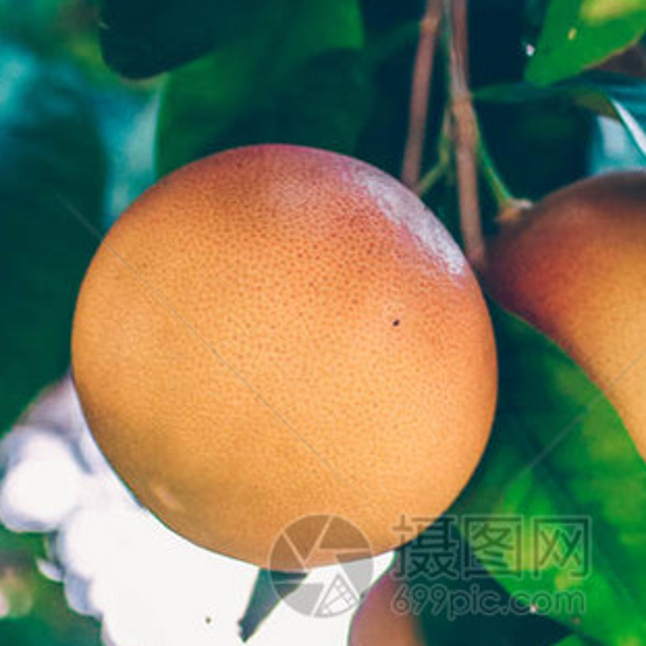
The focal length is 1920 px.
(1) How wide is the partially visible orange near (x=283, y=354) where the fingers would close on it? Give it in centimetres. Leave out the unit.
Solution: 10
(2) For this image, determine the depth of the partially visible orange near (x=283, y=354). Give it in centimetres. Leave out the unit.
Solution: 44
